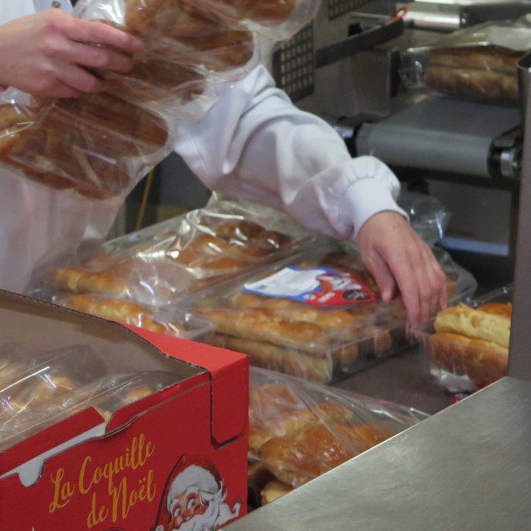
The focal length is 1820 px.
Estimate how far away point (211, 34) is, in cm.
177.9
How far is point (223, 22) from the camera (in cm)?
177.4
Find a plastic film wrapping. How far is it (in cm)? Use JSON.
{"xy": [175, 67], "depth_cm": 181.4}
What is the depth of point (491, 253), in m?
2.27
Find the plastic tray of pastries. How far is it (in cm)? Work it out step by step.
Pixel: (176, 255)
Edges: (31, 291), (315, 234)
Span in the image = √((315 - 31)² + (291 - 234)²) = 290 px
Real span ≈ 33.6 cm
Distance from the camera = focal length · real span / span in the image = 1820 · 33.6 / 290 = 210.9 cm
